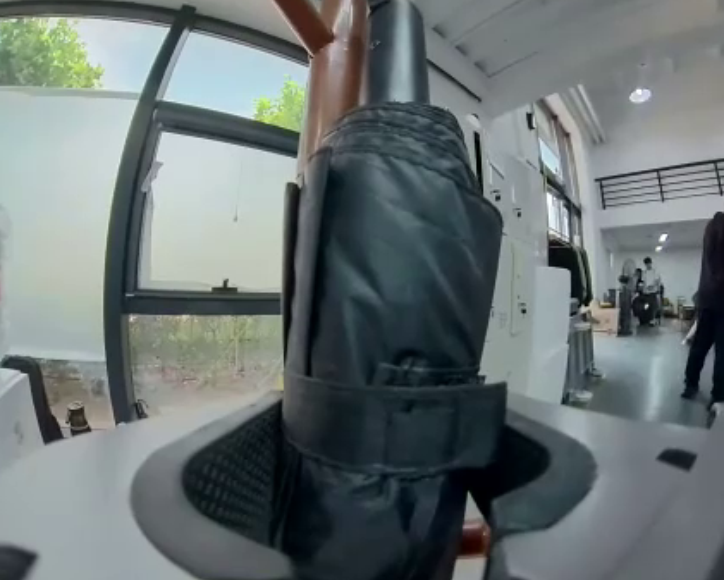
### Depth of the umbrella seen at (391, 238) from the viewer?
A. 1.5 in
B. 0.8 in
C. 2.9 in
C

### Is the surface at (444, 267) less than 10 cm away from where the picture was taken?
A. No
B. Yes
B

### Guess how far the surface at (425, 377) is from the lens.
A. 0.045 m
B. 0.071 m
B

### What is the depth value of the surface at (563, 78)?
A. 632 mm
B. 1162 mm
B

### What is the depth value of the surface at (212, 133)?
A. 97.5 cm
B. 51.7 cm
A

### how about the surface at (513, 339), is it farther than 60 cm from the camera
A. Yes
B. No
A

